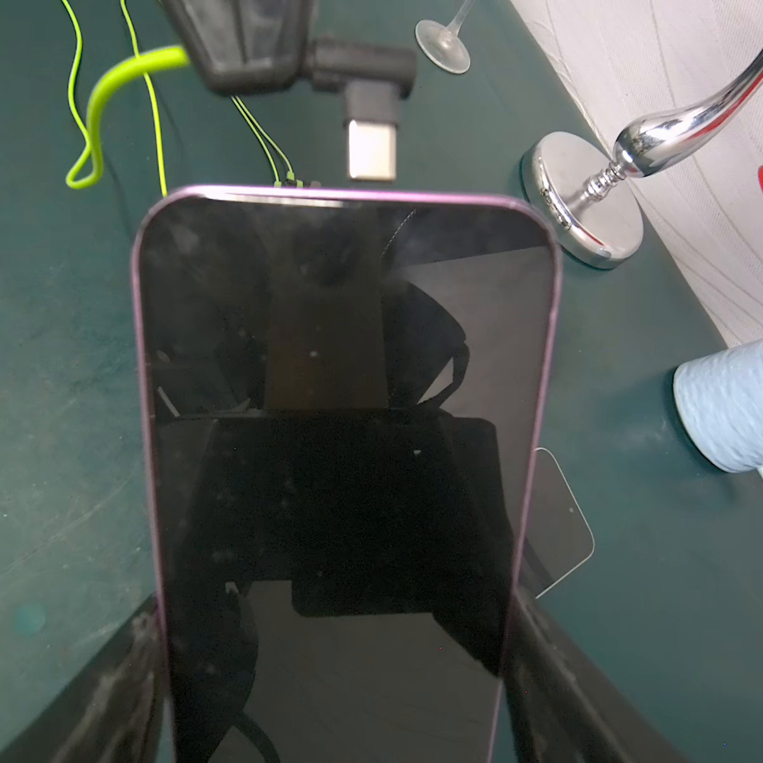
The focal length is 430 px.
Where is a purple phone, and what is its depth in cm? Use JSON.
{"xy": [274, 409], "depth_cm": 8.4}
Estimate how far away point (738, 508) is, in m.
0.394
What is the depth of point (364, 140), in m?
0.085
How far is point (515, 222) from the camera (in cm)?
8.5
